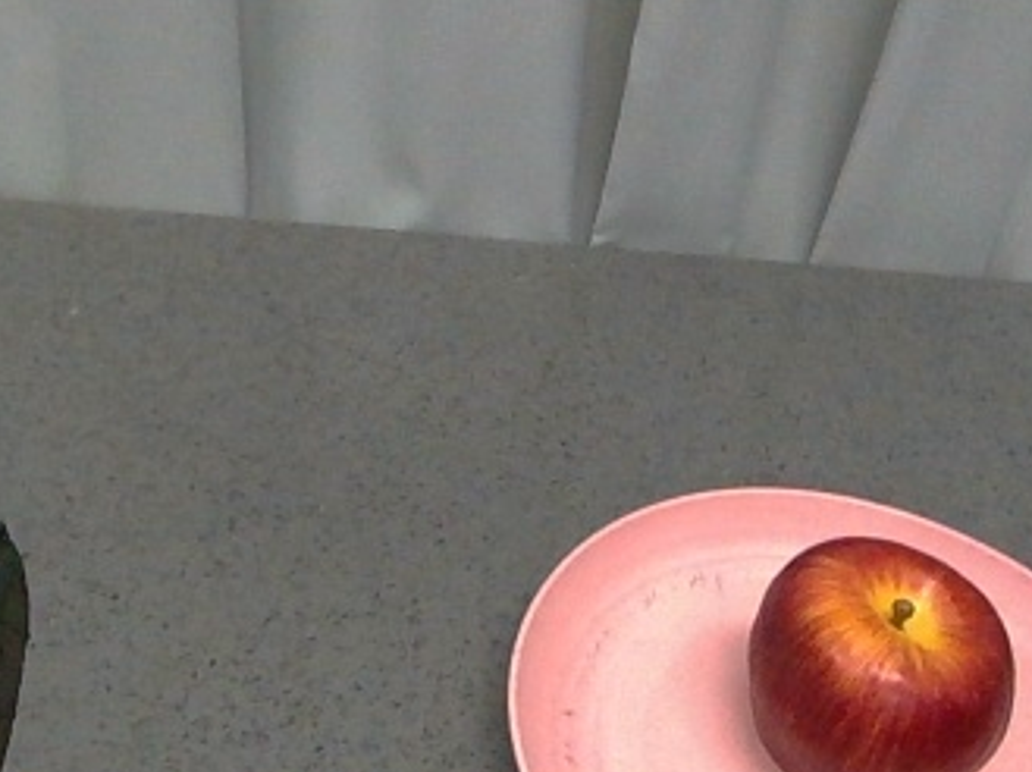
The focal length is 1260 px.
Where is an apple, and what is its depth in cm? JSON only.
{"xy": [876, 648], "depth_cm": 37.5}
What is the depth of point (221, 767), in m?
0.417
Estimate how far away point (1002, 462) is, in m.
0.579
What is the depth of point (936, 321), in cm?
68.4
